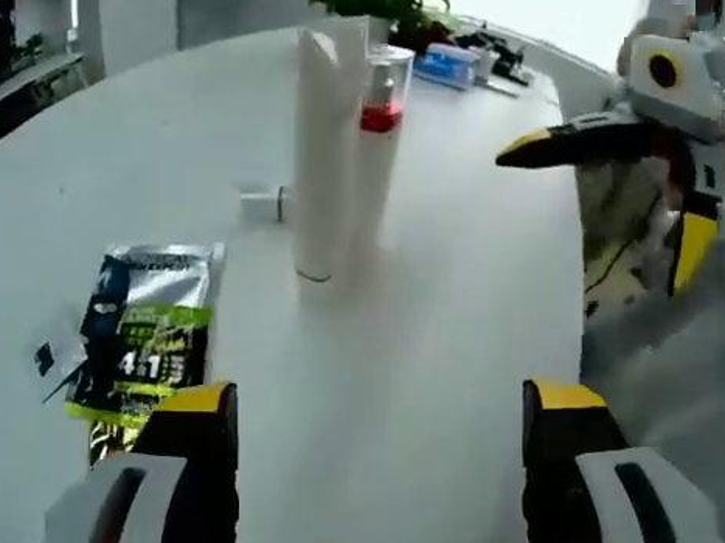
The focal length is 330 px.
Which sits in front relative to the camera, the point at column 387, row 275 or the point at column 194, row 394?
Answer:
The point at column 194, row 394
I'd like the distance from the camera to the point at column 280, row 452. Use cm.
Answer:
Approx. 16.8 cm
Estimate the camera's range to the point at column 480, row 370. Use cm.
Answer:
Approx. 22.0 cm
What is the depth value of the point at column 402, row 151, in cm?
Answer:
Approx. 41.4 cm
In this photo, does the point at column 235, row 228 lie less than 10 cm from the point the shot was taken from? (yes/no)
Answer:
No
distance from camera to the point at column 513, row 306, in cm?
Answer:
Approx. 26.2 cm
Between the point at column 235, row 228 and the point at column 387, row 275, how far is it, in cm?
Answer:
Approx. 14.2 cm
